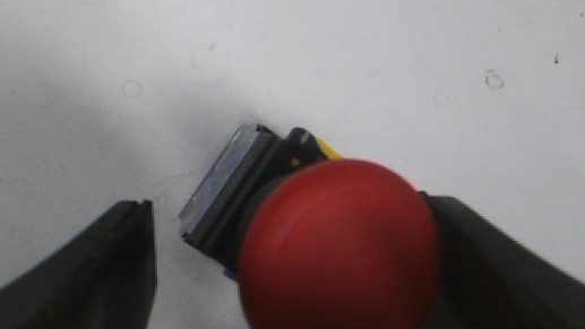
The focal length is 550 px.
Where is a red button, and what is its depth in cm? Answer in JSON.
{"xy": [340, 267], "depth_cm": 9.9}
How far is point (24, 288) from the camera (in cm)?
8.0
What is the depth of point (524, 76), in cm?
20.9
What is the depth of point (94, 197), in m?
0.154
